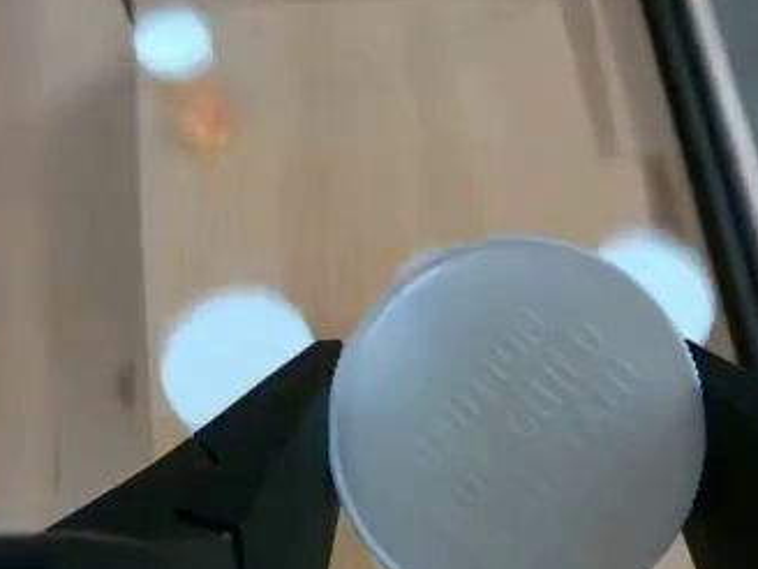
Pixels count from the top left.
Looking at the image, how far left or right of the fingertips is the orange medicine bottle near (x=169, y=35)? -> Left 11 centimeters
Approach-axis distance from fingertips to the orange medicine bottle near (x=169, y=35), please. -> 18 centimeters
